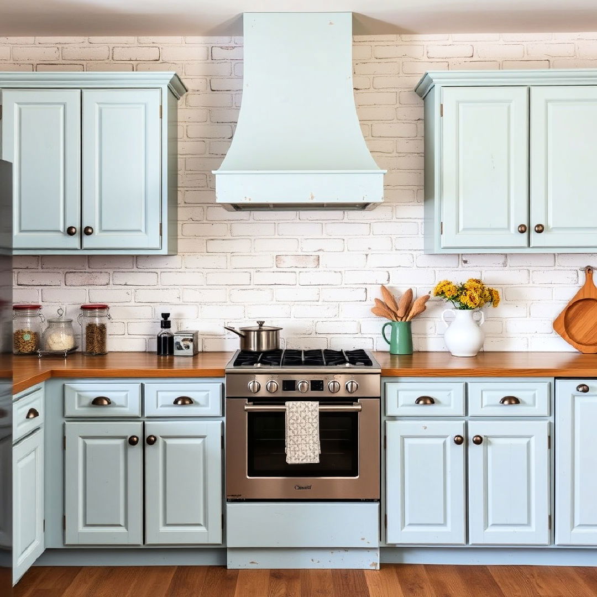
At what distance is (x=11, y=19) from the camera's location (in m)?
3.29

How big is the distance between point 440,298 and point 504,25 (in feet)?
4.77

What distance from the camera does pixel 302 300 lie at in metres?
3.56

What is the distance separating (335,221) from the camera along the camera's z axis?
3.55 m

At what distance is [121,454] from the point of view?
293 cm

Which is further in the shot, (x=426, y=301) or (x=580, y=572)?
(x=426, y=301)

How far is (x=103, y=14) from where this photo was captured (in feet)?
10.6

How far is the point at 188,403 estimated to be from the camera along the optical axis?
9.62 ft

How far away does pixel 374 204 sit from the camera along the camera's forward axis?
3.33 metres

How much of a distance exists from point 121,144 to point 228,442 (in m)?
1.53

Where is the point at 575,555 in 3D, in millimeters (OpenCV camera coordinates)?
(1278, 1186, 3029)

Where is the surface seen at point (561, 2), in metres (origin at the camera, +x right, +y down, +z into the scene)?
(1.24, -1.40, 3.09)

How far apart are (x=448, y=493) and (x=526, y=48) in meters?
2.35

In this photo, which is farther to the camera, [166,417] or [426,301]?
[426,301]

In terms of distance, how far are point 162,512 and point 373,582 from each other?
978mm

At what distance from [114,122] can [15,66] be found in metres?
0.80

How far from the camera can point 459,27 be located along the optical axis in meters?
3.43

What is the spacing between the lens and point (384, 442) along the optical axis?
9.67 ft

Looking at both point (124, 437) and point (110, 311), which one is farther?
point (110, 311)

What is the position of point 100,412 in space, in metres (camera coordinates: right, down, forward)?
(-0.89, 0.51, 2.94)

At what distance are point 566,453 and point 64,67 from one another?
3177 mm
